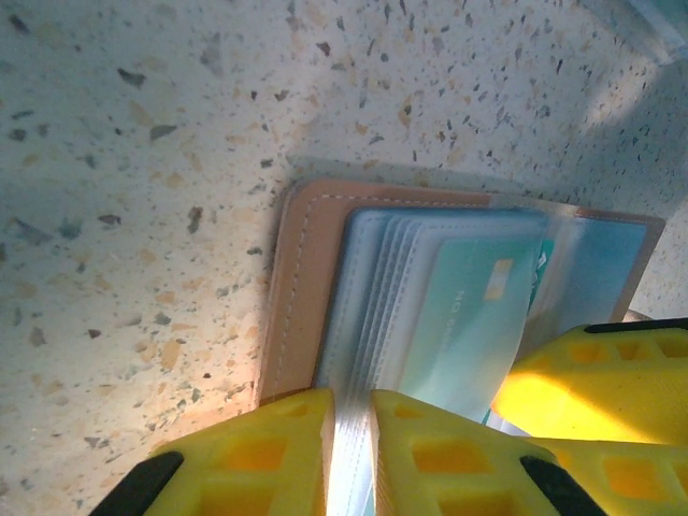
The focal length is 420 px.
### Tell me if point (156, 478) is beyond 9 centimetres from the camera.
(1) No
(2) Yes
(1)

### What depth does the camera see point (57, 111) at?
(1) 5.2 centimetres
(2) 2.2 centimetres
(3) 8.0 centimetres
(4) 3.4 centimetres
(1)

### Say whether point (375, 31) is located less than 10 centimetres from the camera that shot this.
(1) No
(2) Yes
(2)

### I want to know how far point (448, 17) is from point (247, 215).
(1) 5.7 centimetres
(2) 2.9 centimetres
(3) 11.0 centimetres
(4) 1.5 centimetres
(1)

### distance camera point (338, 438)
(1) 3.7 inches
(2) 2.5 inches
(1)

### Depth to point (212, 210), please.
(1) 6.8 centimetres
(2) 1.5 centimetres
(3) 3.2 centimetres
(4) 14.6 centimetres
(1)

